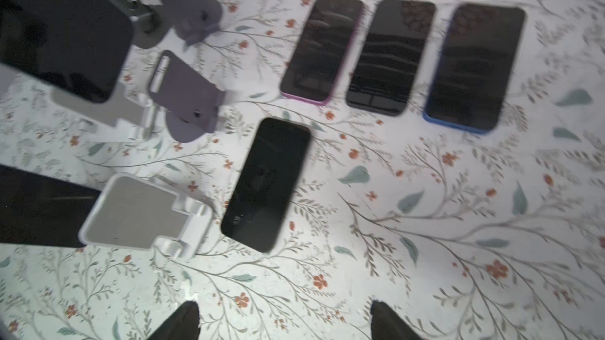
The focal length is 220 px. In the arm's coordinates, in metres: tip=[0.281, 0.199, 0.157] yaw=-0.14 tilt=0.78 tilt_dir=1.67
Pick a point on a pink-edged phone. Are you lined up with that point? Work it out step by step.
Pink-edged phone: at (312, 71)
Going straight down, the gripper lands at: (315, 279)
Gap right in the image ≈ 0.008 m
Gap up in the image ≈ 0.234 m
Image right, in the arm's axes = (cos(yaw), sin(yaw)) = (cos(-0.14), sin(-0.14)) = (0.990, -0.140)
Image up, in the arm's axes = (-sin(yaw), cos(yaw)) = (0.140, 0.990)
Move = gap right × image right + gap up × image up = 0.008 × (0.990, -0.140) + 0.234 × (0.140, 0.990) = (0.041, 0.231) m
Target = tip + move = (0.281, 0.199) + (0.041, 0.231) = (0.322, 0.430) m
Length of the move = √(0.041² + 0.231²) = 0.235 m
Lined up (within 0.02 m)? 0.235 ≥ 0.02, so no
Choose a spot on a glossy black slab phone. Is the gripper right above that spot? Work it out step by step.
Glossy black slab phone: at (464, 102)
Going straight down, the gripper lands at: (315, 279)
Gap right in the image ≈ 0.168 m
Gap up in the image ≈ 0.169 m
Image right, in the arm's axes = (cos(yaw), sin(yaw)) = (cos(-0.14), sin(-0.14)) = (0.990, -0.140)
Image up, in the arm's axes = (-sin(yaw), cos(yaw)) = (0.140, 0.990)
Move = gap right × image right + gap up × image up = 0.168 × (0.990, -0.140) + 0.169 × (0.140, 0.990) = (0.190, 0.144) m
Target = tip + move = (0.281, 0.199) + (0.190, 0.144) = (0.471, 0.343) m
Length of the move = √(0.190² + 0.144²) = 0.238 m
Lined up (within 0.02 m)? 0.238 ≥ 0.02, so no
